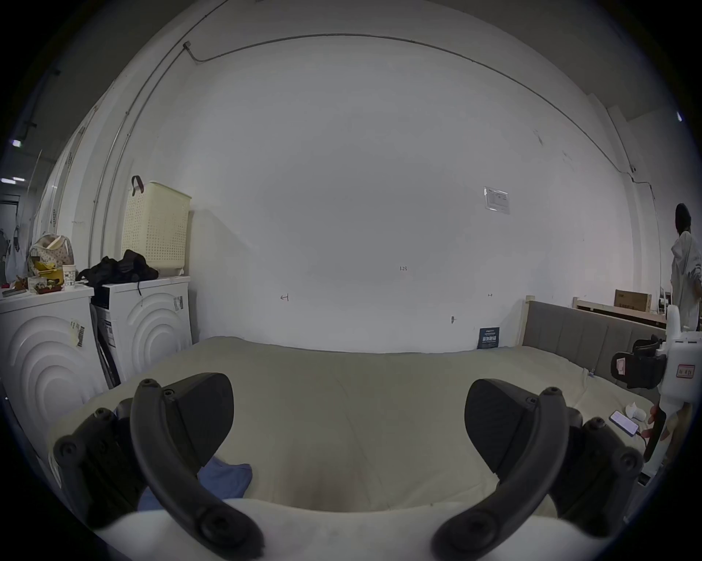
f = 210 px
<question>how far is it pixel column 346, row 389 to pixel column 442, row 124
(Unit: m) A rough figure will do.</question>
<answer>About 1.63 meters.</answer>
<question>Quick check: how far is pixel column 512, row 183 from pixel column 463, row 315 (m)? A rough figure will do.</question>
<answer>About 1.03 meters.</answer>
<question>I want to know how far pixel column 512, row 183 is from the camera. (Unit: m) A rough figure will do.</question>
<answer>About 1.08 meters.</answer>
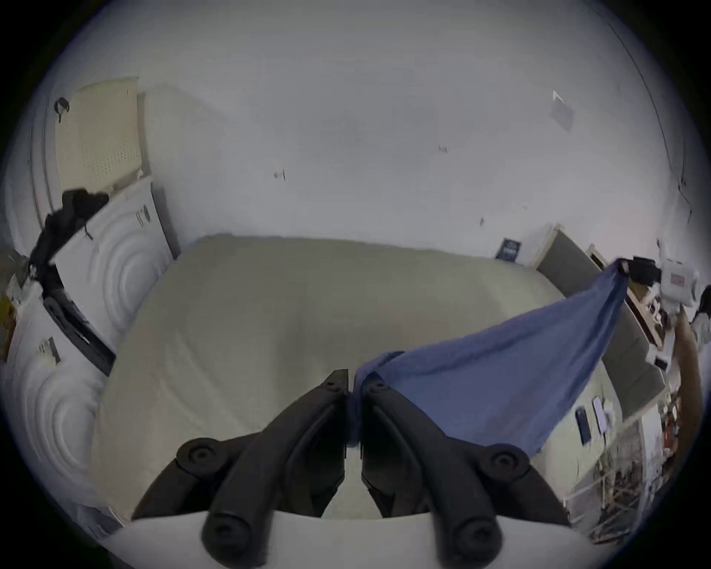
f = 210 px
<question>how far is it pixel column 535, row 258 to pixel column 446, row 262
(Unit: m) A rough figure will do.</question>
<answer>About 0.81 meters.</answer>
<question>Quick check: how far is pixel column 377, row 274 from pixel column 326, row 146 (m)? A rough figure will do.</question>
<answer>About 0.53 meters.</answer>
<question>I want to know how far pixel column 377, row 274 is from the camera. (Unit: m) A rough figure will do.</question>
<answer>About 0.78 meters.</answer>
